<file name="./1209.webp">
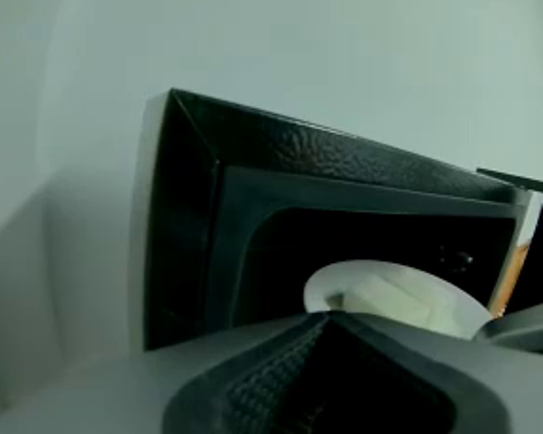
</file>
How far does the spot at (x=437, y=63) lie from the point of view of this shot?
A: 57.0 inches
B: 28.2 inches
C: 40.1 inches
B

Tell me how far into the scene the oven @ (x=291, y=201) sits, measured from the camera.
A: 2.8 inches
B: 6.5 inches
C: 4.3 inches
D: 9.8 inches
C

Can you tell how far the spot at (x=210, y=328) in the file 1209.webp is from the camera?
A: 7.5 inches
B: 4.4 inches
B

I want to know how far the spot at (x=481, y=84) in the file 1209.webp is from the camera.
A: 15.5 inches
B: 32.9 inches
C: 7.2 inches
B

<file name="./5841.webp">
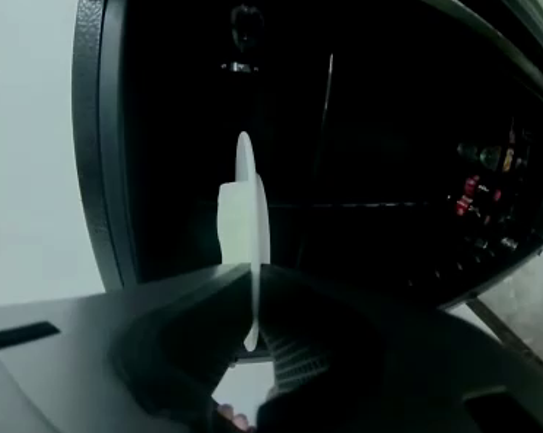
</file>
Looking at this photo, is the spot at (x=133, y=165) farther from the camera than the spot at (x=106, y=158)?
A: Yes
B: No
A

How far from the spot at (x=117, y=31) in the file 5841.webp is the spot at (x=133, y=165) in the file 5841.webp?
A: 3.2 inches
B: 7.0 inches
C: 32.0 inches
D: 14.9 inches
A

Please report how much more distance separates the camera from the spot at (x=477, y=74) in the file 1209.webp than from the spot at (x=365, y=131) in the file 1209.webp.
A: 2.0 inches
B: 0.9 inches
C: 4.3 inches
C

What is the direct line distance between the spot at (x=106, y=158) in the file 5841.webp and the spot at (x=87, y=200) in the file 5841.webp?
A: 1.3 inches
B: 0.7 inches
A

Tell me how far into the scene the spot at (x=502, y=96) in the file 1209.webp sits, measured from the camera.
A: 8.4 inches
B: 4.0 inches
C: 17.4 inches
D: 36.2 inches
D

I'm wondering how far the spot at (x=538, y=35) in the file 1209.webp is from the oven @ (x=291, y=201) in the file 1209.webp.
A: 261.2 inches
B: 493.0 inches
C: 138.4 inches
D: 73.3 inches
D

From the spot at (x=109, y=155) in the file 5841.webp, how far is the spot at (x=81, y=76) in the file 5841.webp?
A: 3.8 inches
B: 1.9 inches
B

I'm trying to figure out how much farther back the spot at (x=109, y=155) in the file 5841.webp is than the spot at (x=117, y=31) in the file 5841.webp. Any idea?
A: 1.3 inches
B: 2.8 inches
A

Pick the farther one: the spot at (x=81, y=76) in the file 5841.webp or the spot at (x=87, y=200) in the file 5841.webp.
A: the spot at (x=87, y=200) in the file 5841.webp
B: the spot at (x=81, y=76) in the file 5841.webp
A

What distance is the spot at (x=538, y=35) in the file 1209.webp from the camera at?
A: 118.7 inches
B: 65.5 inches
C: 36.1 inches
C

